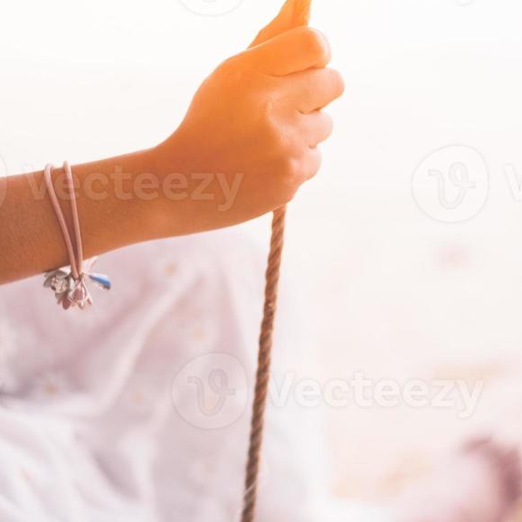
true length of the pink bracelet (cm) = 7.0
